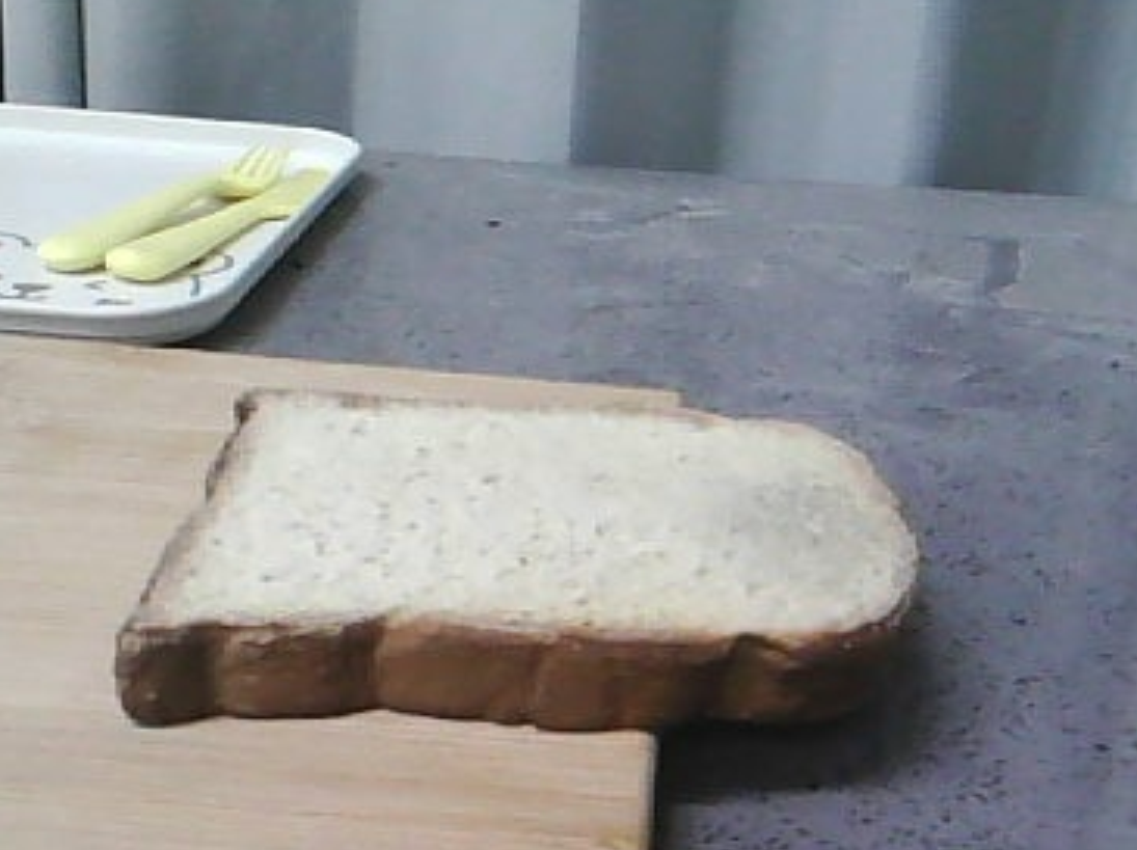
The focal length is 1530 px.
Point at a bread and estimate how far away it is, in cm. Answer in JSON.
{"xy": [552, 568], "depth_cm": 27.3}
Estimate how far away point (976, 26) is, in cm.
69.4
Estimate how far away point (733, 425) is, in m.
0.336
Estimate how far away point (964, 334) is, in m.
0.519
